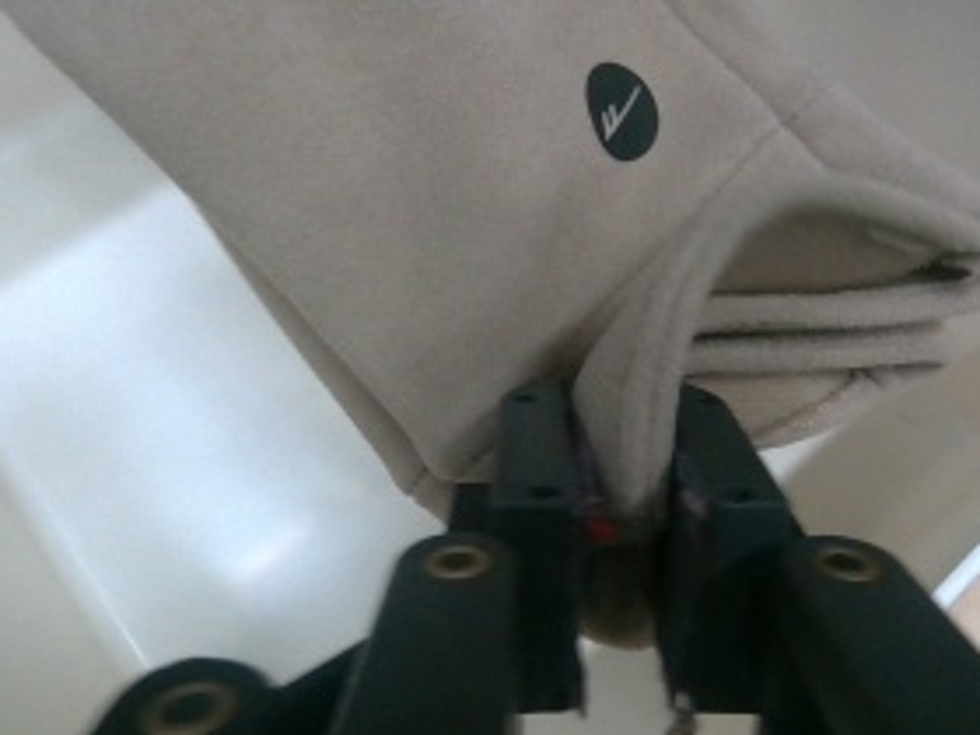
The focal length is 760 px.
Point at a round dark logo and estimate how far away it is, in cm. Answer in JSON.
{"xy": [621, 96], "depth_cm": 13.0}
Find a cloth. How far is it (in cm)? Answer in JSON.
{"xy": [526, 190], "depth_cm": 12.8}
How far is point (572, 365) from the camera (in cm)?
12.7
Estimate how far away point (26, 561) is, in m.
0.19
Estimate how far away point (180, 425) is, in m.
0.21
